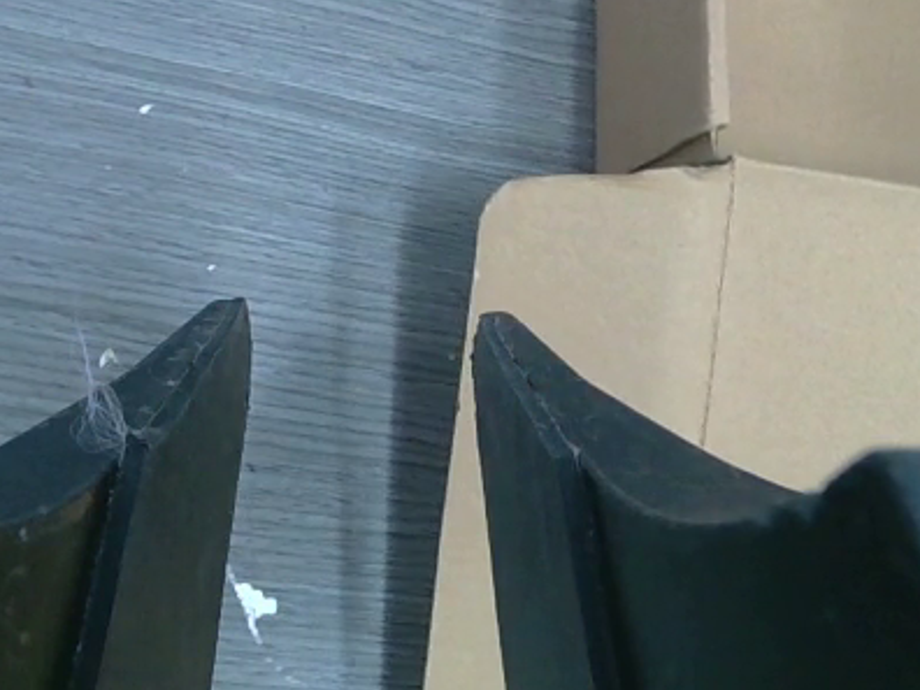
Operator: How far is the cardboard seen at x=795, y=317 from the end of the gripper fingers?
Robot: Approx. 11.2 cm
